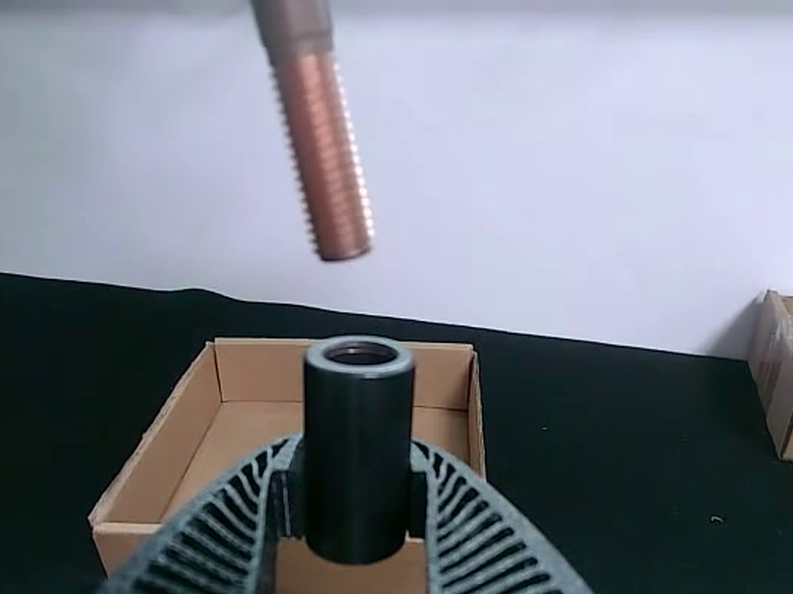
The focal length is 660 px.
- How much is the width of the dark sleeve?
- 1.8 cm.
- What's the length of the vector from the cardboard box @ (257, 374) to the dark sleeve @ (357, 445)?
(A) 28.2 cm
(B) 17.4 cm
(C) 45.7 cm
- A
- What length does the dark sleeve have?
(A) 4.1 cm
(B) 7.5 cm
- A
